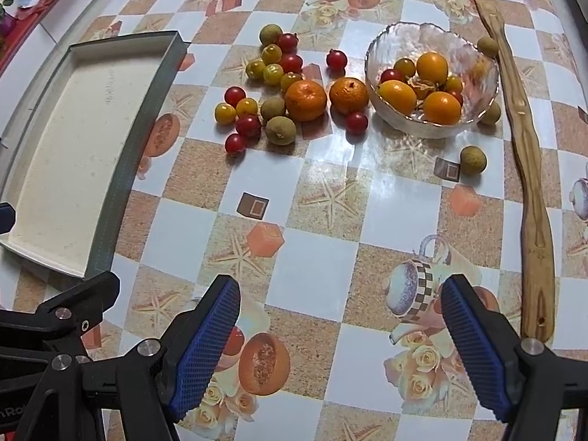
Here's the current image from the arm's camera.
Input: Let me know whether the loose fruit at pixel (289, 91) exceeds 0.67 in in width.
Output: Yep.
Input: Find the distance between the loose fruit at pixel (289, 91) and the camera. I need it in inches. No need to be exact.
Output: Roughly 12 in from the viewpoint.
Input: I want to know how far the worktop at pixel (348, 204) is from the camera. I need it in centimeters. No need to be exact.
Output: The worktop at pixel (348, 204) sits about 29 cm away.
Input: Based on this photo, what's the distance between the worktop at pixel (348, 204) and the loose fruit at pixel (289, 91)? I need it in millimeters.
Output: I get 119 mm.
